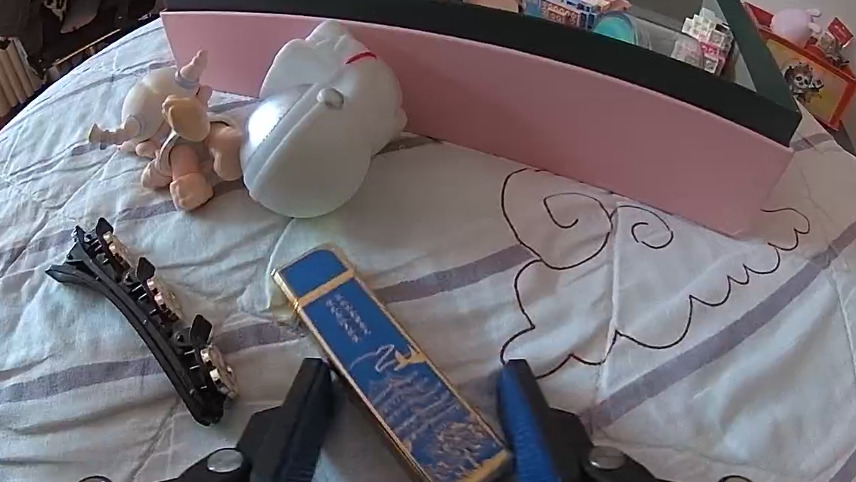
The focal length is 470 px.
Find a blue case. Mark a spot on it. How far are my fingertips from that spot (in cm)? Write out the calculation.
Where the fingertips would meet: pixel (415, 386), depth ≈ 12.9 cm
Blue case: pixel (451, 451), depth ≈ 9.9 cm
Ahead = object depth - fingertip depth = 9.9 - 12.9 = -3.0 cm
Right of the fingertips ≈ 0.8 cm
Down from the fingertips ≈ 0.7 cm
Total distance = √(ahead² + right² + down²) = √((-3.0)² + 0.8² + 0.7²) = 3.2 cm
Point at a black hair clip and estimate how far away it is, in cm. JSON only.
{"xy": [99, 262], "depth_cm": 13.1}
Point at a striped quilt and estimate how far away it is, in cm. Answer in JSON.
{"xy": [780, 355], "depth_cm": 11.7}
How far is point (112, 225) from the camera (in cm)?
15.3
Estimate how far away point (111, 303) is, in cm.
13.2
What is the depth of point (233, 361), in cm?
12.3
